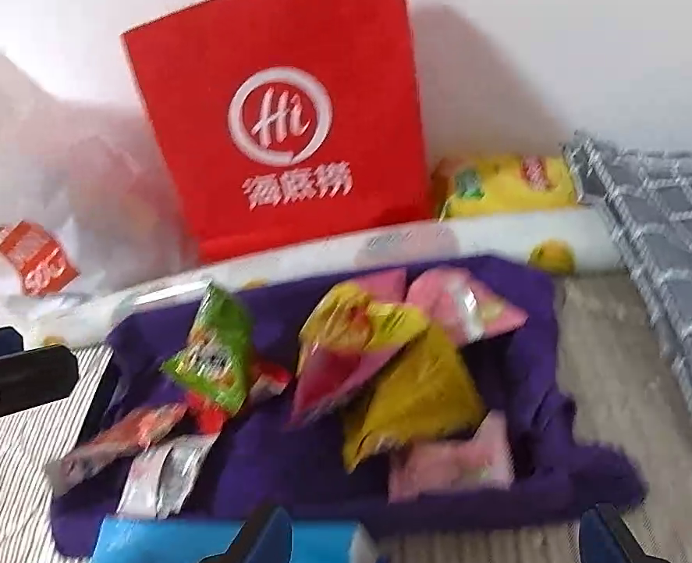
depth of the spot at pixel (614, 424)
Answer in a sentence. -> The distance from the camera to the spot at pixel (614, 424) is 26.4 centimeters.
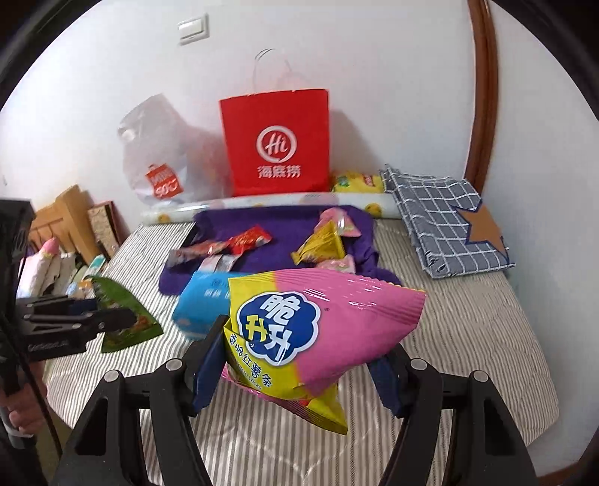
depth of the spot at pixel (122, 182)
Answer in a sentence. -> The distance from the camera to the spot at pixel (122, 182) is 62.2 centimeters.
